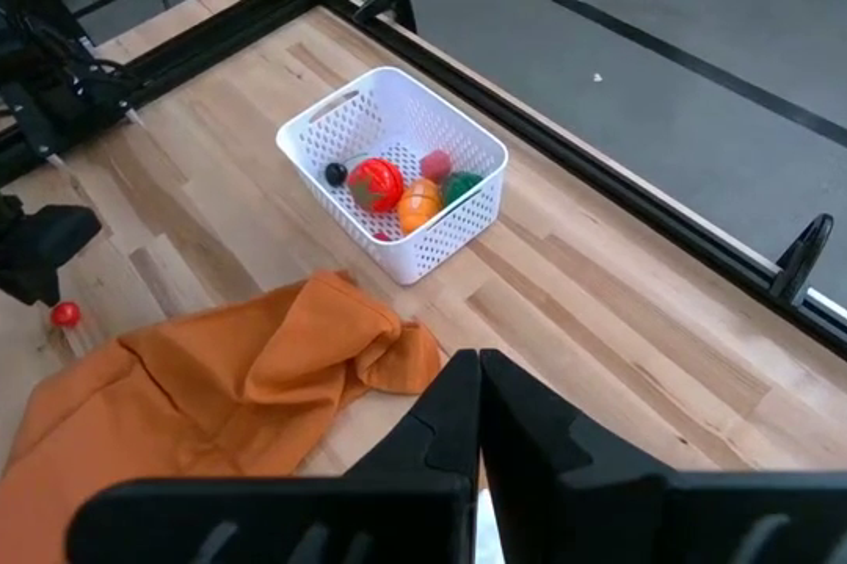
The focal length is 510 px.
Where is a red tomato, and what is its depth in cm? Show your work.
Position in the image: (374, 179)
Opposite edges: (348, 185), (402, 185)
Apparent span = 402 - 348 = 54 px
Physical span ≈ 5.3 cm
Distance = focal length * physical span / apparent span = 510 * 5.3 / 54 = 50.1 cm
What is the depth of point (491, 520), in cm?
35.9
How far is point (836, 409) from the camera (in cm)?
39.1
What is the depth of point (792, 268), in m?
0.42
